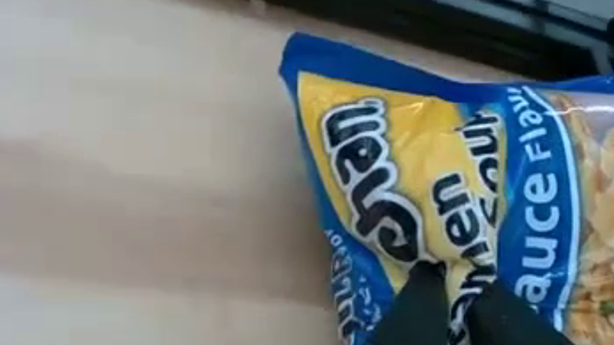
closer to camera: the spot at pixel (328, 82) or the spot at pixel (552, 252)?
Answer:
The spot at pixel (552, 252)
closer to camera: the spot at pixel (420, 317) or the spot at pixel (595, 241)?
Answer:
The spot at pixel (420, 317)
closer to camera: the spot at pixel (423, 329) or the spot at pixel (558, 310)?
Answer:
The spot at pixel (423, 329)
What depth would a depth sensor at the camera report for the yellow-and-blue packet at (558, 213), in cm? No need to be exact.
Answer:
Around 11 cm
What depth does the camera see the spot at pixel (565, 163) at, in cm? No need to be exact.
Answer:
Around 11 cm
